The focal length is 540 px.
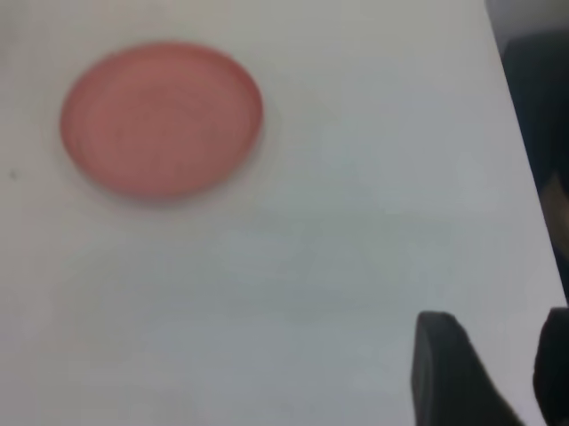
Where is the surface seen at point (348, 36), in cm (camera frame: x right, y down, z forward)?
(8.2, -21.9, 65.6)

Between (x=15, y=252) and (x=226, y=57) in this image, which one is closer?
(x=15, y=252)

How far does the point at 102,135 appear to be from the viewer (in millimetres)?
561

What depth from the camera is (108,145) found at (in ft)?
1.82

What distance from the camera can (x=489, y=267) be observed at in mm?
496

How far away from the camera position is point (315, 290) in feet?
1.57

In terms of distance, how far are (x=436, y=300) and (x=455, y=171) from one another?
147mm

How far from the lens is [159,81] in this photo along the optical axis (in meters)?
0.60

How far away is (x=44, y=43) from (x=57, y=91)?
82 millimetres

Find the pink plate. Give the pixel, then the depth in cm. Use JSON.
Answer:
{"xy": [161, 121], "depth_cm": 57.4}

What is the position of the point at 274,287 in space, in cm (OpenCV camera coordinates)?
(-0.5, 6.2, 48.0)

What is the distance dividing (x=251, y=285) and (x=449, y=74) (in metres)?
0.35

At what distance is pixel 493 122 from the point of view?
0.59 m

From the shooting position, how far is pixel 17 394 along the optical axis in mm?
426

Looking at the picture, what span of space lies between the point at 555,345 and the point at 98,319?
16.02 inches

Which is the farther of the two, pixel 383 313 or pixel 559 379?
pixel 383 313

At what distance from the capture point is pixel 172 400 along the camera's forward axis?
42.7 cm
